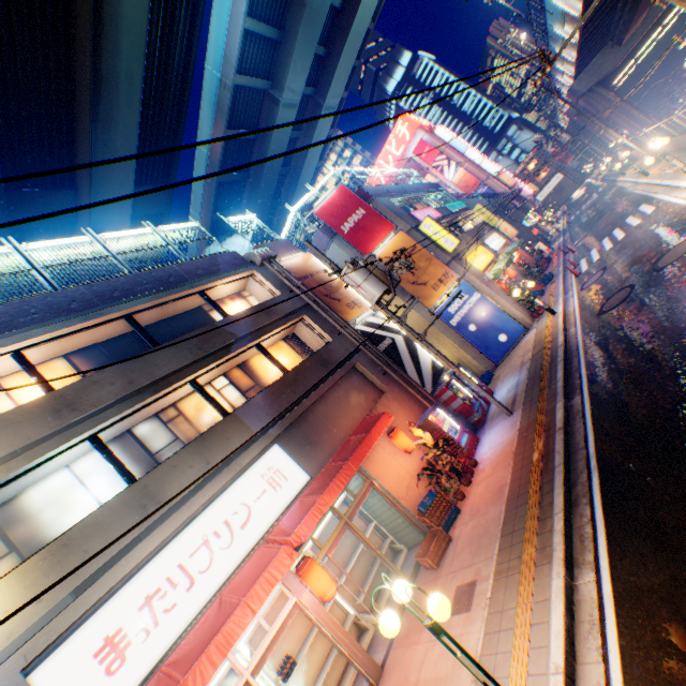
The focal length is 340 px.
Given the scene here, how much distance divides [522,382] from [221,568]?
12.0 m

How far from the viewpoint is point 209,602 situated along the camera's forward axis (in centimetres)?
702

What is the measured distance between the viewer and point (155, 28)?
1884 centimetres

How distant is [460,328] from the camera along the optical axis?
1881 centimetres

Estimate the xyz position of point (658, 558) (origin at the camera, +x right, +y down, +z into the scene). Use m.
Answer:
(4.32, 2.96, 4.70)

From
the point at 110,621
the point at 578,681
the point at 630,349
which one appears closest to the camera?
the point at 578,681

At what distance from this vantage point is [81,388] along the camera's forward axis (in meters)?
8.41

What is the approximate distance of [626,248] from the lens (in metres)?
15.8

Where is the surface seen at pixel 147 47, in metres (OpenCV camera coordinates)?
(-10.05, -15.17, 17.62)

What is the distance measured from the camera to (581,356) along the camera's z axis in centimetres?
1137

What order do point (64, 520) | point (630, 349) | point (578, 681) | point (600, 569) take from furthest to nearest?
point (630, 349) → point (64, 520) → point (600, 569) → point (578, 681)

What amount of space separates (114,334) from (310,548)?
28.9ft

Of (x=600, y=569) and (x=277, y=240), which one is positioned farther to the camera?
(x=277, y=240)

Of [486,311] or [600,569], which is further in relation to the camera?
[486,311]

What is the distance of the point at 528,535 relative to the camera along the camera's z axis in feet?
22.4

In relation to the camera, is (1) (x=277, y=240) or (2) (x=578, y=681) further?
(1) (x=277, y=240)

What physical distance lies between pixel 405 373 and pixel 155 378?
9.21m

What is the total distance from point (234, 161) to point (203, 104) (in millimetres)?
4136

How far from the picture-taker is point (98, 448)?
864 centimetres

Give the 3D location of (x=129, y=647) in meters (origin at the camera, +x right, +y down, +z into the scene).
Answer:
(-3.80, 5.42, 6.10)

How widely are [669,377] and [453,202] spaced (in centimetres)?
2755

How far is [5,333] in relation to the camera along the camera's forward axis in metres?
8.44

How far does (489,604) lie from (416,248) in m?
17.0
